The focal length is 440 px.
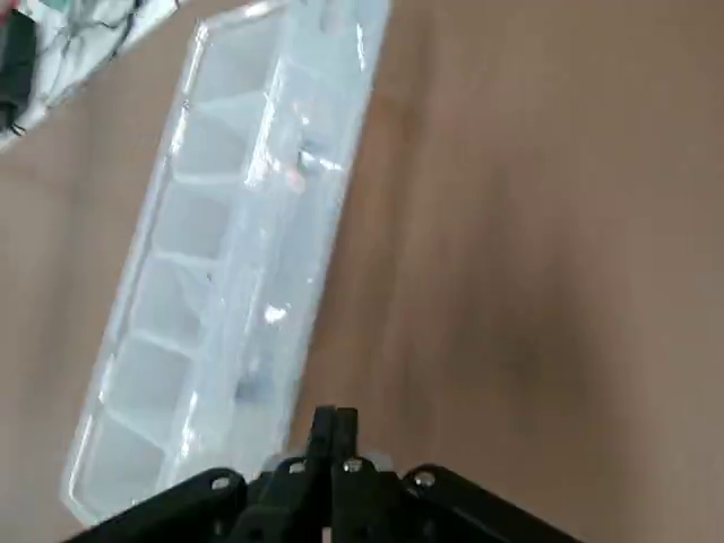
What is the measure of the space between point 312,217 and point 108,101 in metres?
0.564

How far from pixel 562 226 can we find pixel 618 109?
0.071 metres

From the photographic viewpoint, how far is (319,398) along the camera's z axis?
0.307 m

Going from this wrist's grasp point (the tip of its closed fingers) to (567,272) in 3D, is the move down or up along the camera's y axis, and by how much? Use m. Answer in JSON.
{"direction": "up", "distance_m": 0.055}

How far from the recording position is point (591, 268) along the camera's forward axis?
228 millimetres

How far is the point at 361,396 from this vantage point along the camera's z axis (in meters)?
0.289

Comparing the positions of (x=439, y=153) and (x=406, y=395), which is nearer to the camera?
(x=406, y=395)

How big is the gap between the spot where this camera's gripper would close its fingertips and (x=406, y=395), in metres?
0.122

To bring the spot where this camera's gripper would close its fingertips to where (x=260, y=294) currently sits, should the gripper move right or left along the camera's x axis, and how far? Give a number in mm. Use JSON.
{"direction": "left", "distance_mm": 51}

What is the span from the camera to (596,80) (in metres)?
0.248

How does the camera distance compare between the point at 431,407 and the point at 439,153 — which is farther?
the point at 439,153

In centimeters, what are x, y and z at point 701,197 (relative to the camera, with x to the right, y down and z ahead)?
(16.2, -3.6, 20.8)

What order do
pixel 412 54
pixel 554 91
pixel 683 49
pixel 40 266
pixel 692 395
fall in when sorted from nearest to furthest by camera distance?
pixel 692 395
pixel 683 49
pixel 554 91
pixel 412 54
pixel 40 266

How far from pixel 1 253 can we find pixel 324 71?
0.796 metres

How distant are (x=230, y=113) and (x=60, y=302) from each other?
1.471 ft

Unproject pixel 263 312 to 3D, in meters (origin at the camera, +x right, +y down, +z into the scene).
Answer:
(-0.059, 0.023, 0.257)

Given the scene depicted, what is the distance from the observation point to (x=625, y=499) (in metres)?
0.199

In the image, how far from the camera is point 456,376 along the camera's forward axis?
0.256 metres

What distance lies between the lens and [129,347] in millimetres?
307

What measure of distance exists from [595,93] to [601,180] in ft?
0.176

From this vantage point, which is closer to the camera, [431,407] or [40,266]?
[431,407]

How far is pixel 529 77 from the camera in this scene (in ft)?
0.892

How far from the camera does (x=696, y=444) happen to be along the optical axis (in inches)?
7.45

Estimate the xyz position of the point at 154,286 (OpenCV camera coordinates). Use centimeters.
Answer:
(-14.7, 0.9, 30.7)

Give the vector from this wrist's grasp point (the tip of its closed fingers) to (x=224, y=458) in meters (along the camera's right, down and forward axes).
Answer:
(-0.067, 0.046, 0.082)

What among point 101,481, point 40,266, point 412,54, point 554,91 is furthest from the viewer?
point 40,266

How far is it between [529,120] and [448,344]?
0.476ft
